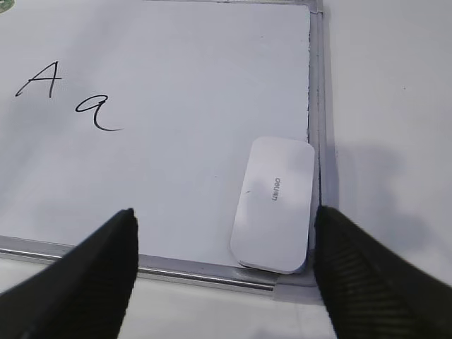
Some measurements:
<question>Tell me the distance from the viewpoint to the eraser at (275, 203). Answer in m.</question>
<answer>0.305 m</answer>
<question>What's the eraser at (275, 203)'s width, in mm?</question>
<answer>62 mm</answer>
